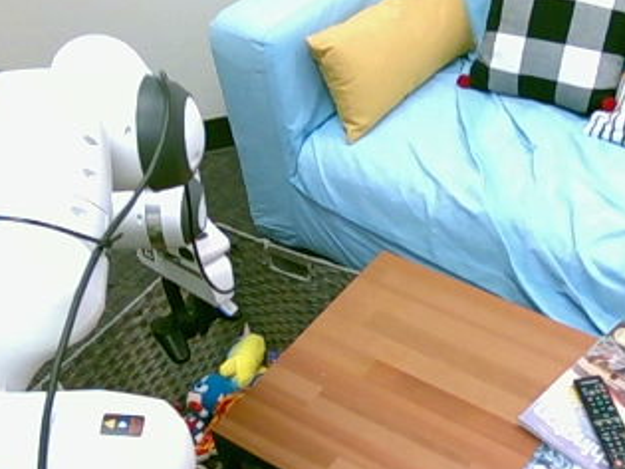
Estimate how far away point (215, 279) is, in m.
1.239
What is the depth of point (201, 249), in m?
1.218
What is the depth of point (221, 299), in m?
1.262
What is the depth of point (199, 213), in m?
1.123
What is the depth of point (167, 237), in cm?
111.5
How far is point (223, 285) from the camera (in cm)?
125.5
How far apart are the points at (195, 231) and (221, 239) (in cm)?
11.8
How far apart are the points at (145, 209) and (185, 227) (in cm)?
5.6
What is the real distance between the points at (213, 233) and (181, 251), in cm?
5.7
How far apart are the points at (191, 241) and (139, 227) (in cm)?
7.1
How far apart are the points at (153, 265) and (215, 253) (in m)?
0.159
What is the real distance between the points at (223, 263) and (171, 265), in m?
0.102
